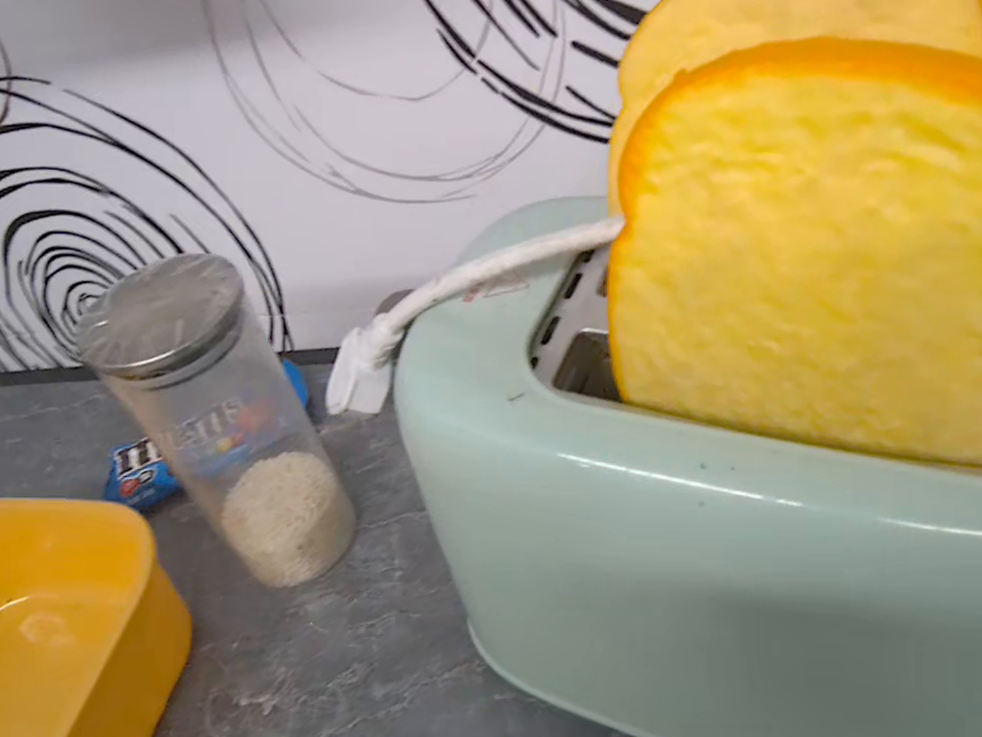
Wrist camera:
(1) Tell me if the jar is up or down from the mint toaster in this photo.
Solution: up
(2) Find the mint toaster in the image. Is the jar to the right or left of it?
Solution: left
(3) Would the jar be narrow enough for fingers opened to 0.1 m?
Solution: yes
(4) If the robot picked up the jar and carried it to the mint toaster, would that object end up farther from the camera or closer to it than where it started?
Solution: closer
